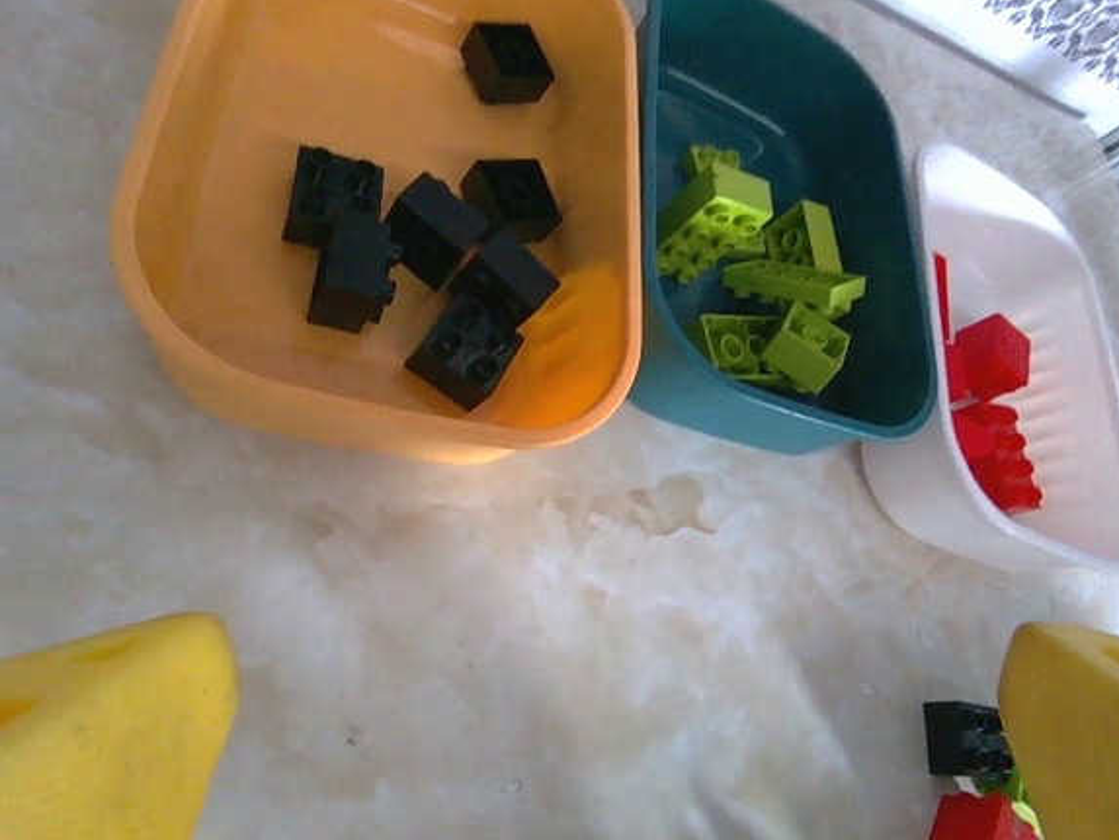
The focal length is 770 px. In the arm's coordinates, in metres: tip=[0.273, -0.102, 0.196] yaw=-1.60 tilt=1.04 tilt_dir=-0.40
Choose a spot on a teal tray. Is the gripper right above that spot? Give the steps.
Teal tray: pixel (782, 79)
Going straight down, the gripper lands at: (297, 726)
Offset right in the picture ≈ 0.195 m
Offset up in the picture ≈ 0.347 m
Picture right, in the arm's axes = (cos(yaw), sin(yaw)) = (cos(-1.60), sin(-1.60)) = (-0.029, -1.000)
Picture up, in the arm's axes = (-sin(yaw), cos(yaw)) = (1.000, -0.029)
Move = offset right × picture right + offset up × picture up = 0.195 × (-0.029, -1.000) + 0.347 × (1.000, -0.029) = (0.341, -0.205) m
Target = tip + move = (0.273, -0.102) + (0.341, -0.205) = (0.614, -0.307) m
Length of the move = √(0.341² + (-0.205)²) = 0.398 m
Lined up (within 0.02 m)? 0.398 ≥ 0.02, so no
